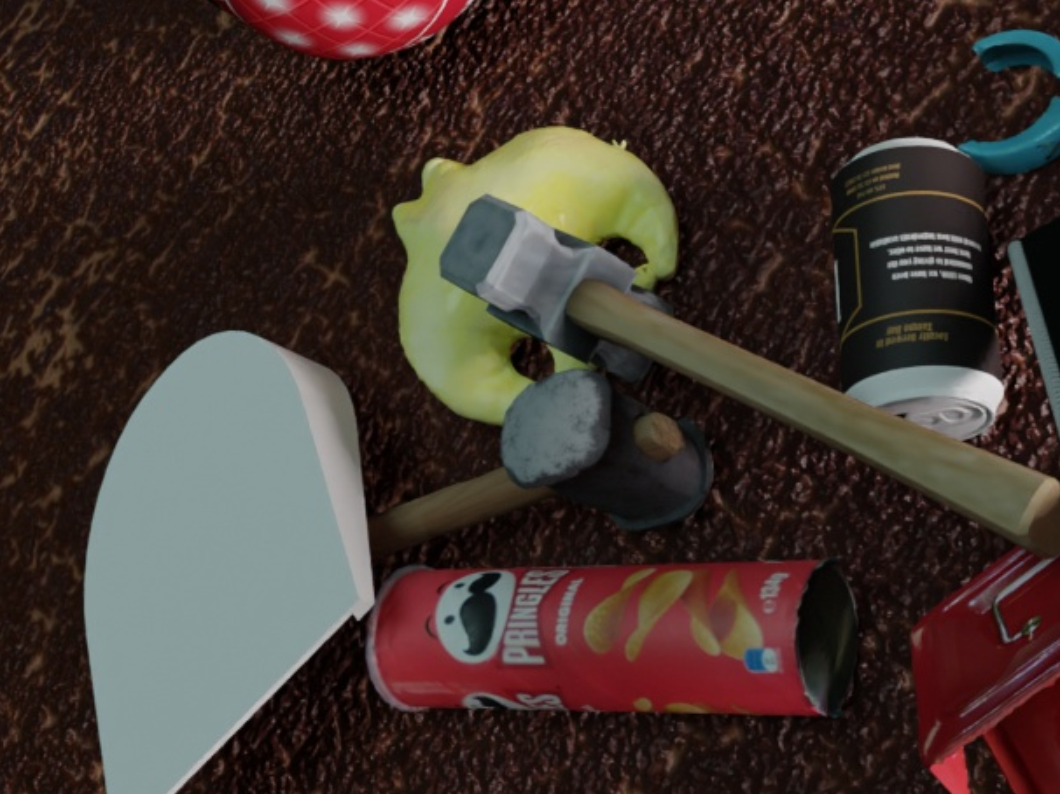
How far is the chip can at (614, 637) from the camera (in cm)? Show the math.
Opposite edges: (366, 637), (859, 637)
Actual size across the view ≈ 22.9 cm
Apparent size = 859 − 366 = 493 px
Focal length ≈ 1610 px
Depth = focal length × actual size ÷ apparent size = 1610 × 22.9 ÷ 493 = 74.8 cm
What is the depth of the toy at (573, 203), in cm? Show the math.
Opposite edges: (406, 358), (637, 157)
Actual size across the view ≈ 16.4 cm
Apparent size = √((637 − 406)² + (358 − 157)²) = 306 px
Depth = focal length × actual size ÷ apparent size = 1610 × 16.4 ÷ 306 = 86.3 cm
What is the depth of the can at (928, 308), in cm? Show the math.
Opposite edges: (909, 137), (924, 427)
Actual size across the view ≈ 13.2 cm
Apparent size = √((924 − 909)² + (427 − 137)²) = 290 px
Depth = focal length × actual size ÷ apparent size = 1610 × 13.2 ÷ 290 = 73.3 cm
